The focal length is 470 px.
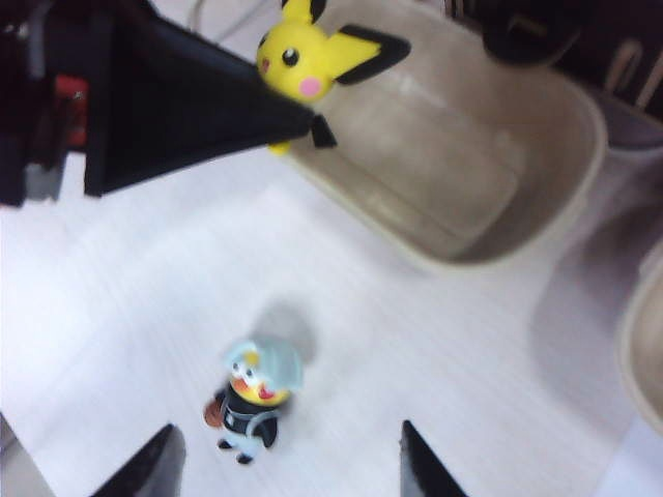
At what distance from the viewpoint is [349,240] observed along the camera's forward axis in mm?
278

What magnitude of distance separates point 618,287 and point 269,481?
0.203 metres

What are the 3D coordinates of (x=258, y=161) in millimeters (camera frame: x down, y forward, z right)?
(-57, 311, -52)

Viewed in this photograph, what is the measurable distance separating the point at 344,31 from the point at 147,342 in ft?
0.700

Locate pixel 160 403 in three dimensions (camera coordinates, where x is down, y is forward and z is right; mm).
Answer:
(92, 277, -104)

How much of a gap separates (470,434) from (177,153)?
7.28 inches

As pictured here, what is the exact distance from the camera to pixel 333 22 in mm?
286

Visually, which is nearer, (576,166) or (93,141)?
(93,141)

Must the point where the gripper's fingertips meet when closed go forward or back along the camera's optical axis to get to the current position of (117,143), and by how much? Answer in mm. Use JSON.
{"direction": "forward", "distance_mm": 54}

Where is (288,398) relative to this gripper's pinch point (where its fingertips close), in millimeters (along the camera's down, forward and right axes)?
(46, 163, -18)

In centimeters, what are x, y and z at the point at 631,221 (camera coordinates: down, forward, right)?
(-1.3, 24.1, 15.0)

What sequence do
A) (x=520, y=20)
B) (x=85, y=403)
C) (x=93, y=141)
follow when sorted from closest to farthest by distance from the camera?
(x=93, y=141) → (x=520, y=20) → (x=85, y=403)

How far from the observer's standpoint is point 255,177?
30.8cm

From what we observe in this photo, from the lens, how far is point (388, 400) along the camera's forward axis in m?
0.245

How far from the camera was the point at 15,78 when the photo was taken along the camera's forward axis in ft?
0.380

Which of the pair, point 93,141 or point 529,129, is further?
point 529,129

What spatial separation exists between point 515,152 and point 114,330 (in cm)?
26.5

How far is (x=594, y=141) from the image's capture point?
204 millimetres

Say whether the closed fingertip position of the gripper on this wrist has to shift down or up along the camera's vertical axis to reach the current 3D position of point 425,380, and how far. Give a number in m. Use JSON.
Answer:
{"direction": "down", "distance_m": 0.032}

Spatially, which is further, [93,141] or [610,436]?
[610,436]

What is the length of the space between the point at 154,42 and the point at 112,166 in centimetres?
4.0

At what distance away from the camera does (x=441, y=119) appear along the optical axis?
0.284m

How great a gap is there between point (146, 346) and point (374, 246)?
0.153 m

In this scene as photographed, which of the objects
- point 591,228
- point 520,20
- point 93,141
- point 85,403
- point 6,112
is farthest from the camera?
point 85,403

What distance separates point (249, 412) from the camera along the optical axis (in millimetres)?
234

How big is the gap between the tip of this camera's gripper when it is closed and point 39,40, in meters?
0.109

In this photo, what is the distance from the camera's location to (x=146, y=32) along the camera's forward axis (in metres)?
0.134
